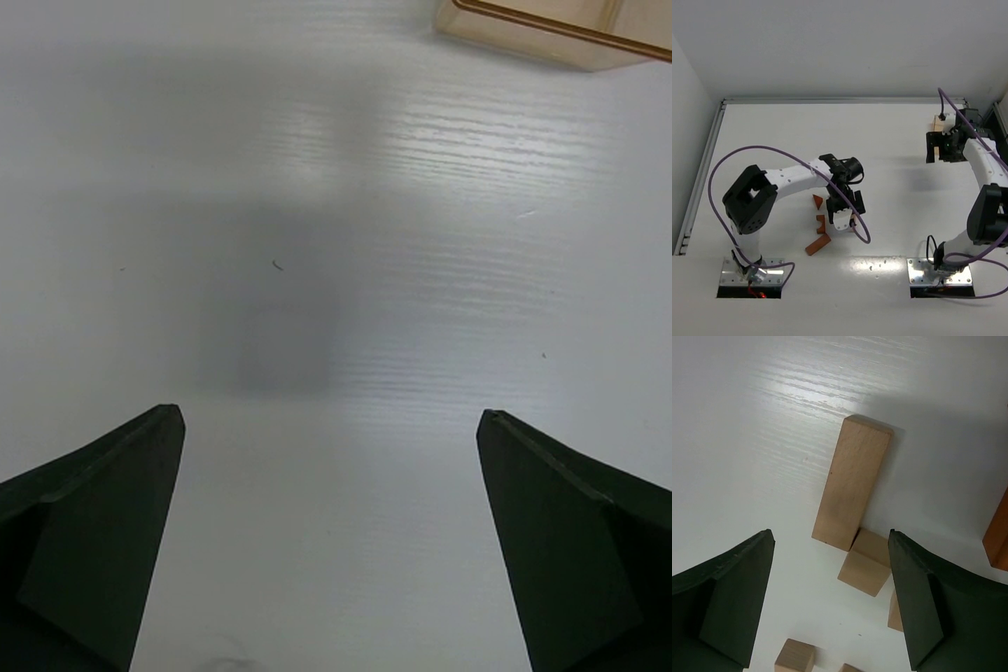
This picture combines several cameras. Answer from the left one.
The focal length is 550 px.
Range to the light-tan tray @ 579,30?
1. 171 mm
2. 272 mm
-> 1.
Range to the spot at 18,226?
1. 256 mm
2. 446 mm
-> 1.
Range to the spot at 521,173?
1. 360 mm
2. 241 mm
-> 2.
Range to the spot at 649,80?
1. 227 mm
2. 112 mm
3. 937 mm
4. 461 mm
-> 1.
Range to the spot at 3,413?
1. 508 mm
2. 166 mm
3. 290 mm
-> 3.
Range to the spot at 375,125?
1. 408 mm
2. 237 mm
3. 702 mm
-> 2.
